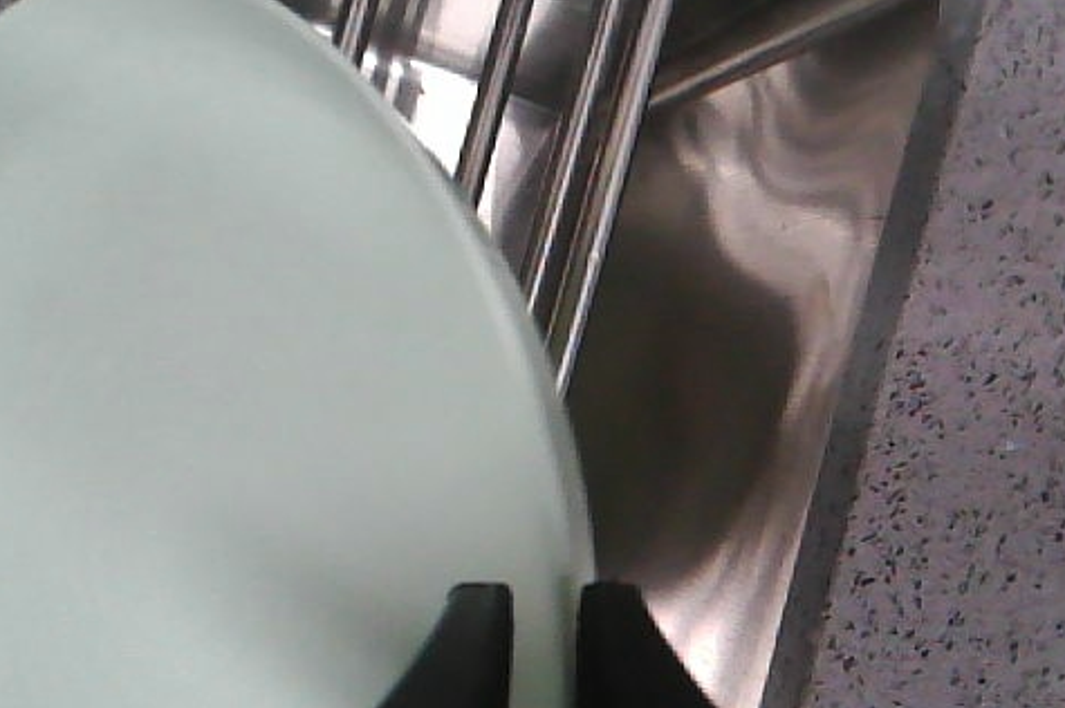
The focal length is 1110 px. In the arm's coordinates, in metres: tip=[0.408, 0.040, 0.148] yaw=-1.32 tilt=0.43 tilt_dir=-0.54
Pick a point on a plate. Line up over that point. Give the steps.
Plate: pixel (196, 399)
Where the gripper would land: (548, 660)
Gap right in the image: about -0.034 m
Gap up in the image: about 0.023 m
Image right, in the arm's axes = (cos(yaw), sin(yaw)) = (cos(-1.32), sin(-1.32)) = (0.248, -0.969)
Image up, in the arm's axes = (-sin(yaw), cos(yaw)) = (0.969, 0.248)
Move = gap right * image right + gap up * image up = -0.034 * (0.248, -0.969) + 0.023 * (0.969, 0.248) = (0.014, 0.039) m
Target = tip + move = (0.408, 0.040) + (0.014, 0.039) = (0.422, 0.079) m
Length of the move = sqrt(0.014^2 + 0.039^2) = 0.041 m
Already lined up (within 0.02 m)? 0.041 >= 0.02, so no
